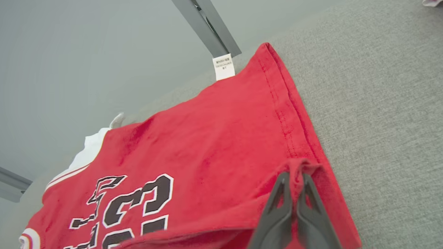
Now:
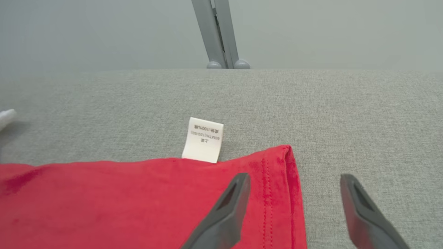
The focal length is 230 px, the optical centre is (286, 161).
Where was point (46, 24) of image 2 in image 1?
[98, 94]
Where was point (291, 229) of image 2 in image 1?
[301, 107]
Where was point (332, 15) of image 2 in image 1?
out of view
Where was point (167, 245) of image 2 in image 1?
[228, 148]
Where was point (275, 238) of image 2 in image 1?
[291, 116]
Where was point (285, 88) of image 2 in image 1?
[276, 41]
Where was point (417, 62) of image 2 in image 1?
out of view
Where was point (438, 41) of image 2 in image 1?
out of view
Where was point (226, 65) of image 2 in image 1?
hidden
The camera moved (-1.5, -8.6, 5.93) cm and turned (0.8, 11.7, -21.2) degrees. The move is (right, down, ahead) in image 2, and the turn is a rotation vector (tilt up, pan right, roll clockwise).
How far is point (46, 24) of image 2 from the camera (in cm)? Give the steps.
In image 1: (98, 94)
Lens distortion: too large to triangulate
Estimated depth ≈ 49.9 cm
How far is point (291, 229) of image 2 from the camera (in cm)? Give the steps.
In image 1: (301, 107)
Lens distortion: small
Corrected for the turn = (301, 107) rotated by (-0.8, -11.7, 21.2) degrees = (273, 111)
Disparity in y = 111 − 229 = -118 px
Pixels from centre = 111 − 161 = -50 px
Depth = (focal length × move down − pixels from centre × move ahead) ÷ disparity = (230 × (-8.6) − (-50) × 5.93) ÷ (-118) = (-1978 − (-296.5)) ÷ (-118) = -1681.5 ÷ (-118) = 14.2 cm
